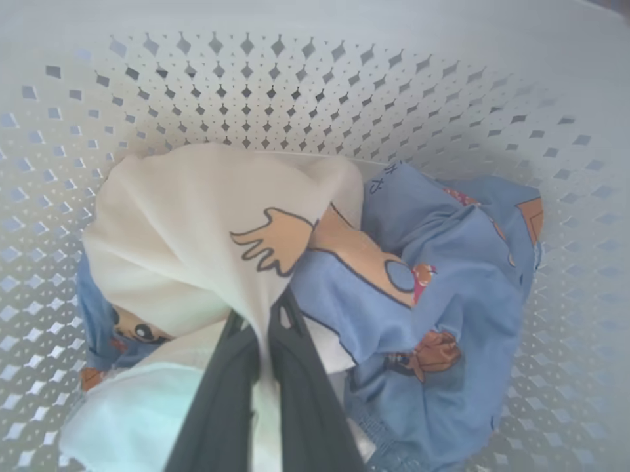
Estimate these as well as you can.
The actual distance between point (x=607, y=209) and point (x=478, y=42) is close to 0.088 m.
From the lens, point (x=550, y=189) is about 0.159 m away.
The depth of point (x=339, y=262) is 0.120 m.
